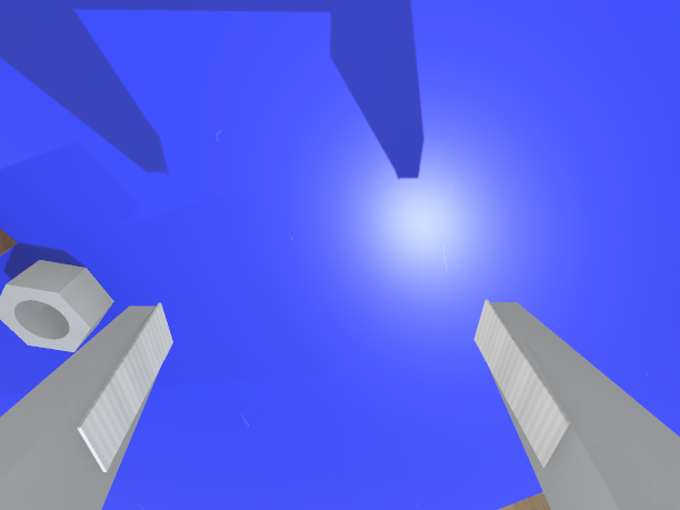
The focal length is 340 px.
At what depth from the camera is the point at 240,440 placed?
0.24m

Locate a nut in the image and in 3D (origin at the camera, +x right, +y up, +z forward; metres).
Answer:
(59, 292), at (-0.125, -0.017, 0.147)

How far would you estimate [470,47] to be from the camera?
11.9cm

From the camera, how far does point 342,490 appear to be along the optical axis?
277 millimetres

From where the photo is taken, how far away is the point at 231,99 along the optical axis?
12.5cm

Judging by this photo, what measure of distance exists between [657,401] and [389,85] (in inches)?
9.73

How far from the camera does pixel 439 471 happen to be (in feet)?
0.86

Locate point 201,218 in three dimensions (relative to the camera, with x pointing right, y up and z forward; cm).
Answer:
(-6.2, 1.6, 15.0)

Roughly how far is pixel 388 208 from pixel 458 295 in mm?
60

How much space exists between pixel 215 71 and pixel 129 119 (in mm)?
40

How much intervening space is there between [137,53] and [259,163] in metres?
0.06

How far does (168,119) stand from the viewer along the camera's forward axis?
12.9 centimetres

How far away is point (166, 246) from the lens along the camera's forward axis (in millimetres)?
158

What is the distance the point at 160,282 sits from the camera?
16.9cm

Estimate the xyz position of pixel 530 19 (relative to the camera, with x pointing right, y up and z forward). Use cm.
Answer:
(6.2, 7.7, 11.5)
